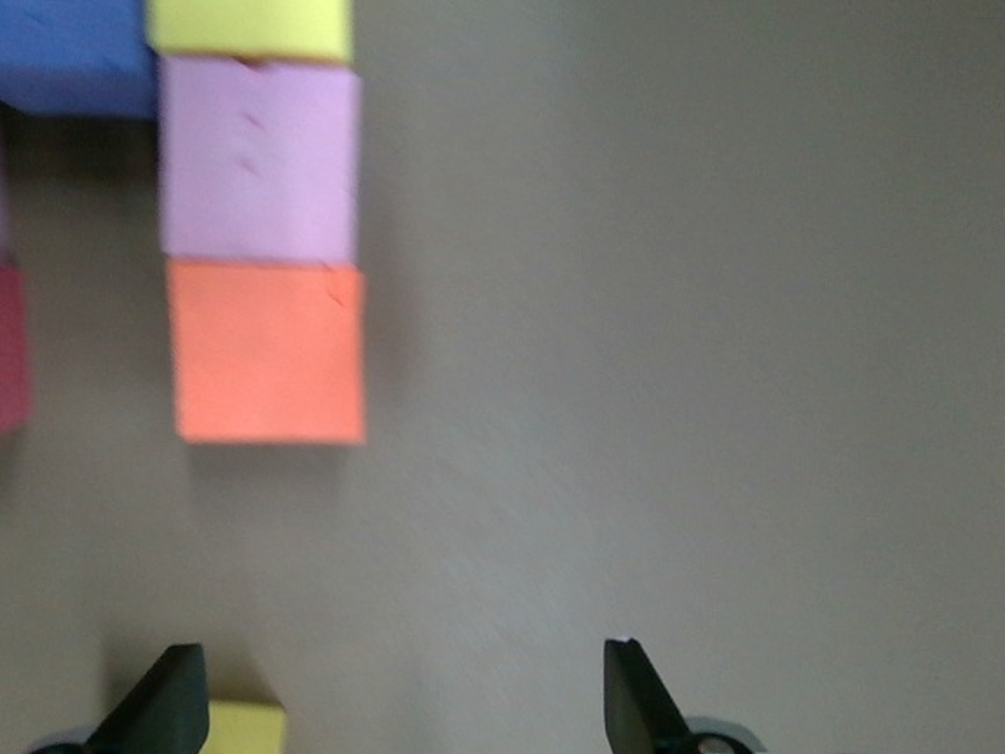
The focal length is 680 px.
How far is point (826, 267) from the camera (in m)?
0.308
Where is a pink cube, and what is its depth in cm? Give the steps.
Location: (259, 173)
Edge pixels: (255, 260), (261, 65)
Size in pixels = √((261 − 255)² + (260 − 65)²) = 195 px
Actual size ≈ 6.0 cm
Depth = focal length × actual size ÷ size in pixels = 680 × 6.0 ÷ 195 = 20.9 cm
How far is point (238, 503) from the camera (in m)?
0.290
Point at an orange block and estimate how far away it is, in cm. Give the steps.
Location: (266, 337)
Edge pixels: (176, 350), (361, 352)
Size in pixels = √((361 − 176)² + (352 − 350)²) = 185 px
Actual size ≈ 6.0 cm
Depth = focal length × actual size ÷ size in pixels = 680 × 6.0 ÷ 185 = 22.1 cm
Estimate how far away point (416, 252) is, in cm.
28.3
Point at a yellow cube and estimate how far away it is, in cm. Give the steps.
Location: (259, 20)
Edge pixels: (147, 22), (349, 22)
Size in pixels = 349 − 147 = 202 px
Actual size ≈ 6.1 cm
Depth = focal length × actual size ÷ size in pixels = 680 × 6.1 ÷ 202 = 20.5 cm
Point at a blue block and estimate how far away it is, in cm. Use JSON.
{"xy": [49, 46], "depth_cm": 20.2}
